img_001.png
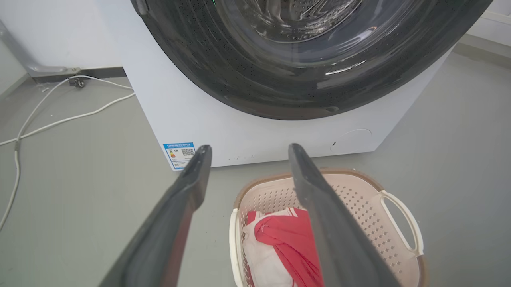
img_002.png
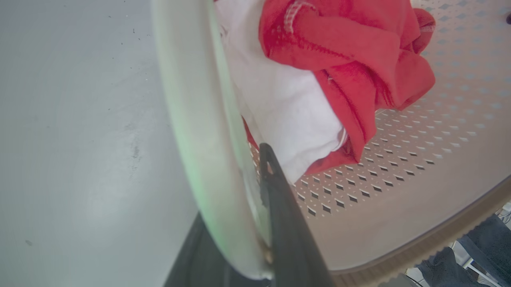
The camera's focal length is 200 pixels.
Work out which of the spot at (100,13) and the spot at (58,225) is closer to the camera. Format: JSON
{"estimate": "spot at (100,13)"}
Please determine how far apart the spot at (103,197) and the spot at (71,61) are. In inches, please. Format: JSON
{"estimate_in": 7.8}
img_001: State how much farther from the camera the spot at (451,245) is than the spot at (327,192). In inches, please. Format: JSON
{"estimate_in": 14.6}
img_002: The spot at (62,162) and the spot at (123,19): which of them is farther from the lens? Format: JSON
{"estimate": "spot at (62,162)"}
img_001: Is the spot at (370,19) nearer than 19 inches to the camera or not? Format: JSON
{"estimate": true}
